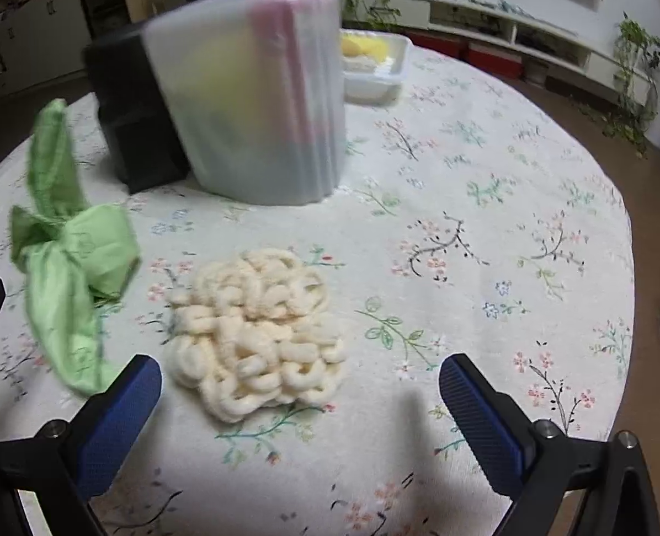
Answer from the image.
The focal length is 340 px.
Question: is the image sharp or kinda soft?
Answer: It's a bit soft, with fine detail smeared in places.

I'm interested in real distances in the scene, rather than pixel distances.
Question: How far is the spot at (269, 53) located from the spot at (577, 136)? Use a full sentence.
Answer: The 3D distance between the spot at (269, 53) and the spot at (577, 136) comes to 1742 millimeters.

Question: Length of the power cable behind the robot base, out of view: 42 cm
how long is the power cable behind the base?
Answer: The power cable behind the base is 42 cm long.

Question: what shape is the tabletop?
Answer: rounded, like a circle or oval

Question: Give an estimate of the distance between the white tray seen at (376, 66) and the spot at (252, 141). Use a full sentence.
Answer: A straight line from the white tray seen at (376, 66) to the spot at (252, 141) would be 239 millimeters long.

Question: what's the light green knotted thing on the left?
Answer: a piece of tied cloth

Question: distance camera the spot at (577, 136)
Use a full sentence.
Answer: The distance between the camera and the spot at (577, 136) comes out to 1230 millimeters.

